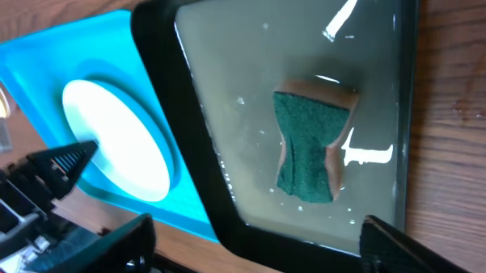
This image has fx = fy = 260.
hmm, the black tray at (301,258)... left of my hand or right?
right

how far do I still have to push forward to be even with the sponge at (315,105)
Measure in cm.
9.0 centimetres

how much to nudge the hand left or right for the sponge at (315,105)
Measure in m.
0.038 metres to the right

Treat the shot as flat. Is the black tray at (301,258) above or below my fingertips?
below

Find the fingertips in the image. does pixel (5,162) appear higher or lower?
higher

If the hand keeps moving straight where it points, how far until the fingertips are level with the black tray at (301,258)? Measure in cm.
12.8 centimetres

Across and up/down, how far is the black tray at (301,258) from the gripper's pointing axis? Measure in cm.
4.7 centimetres to the right; 17.0 centimetres down

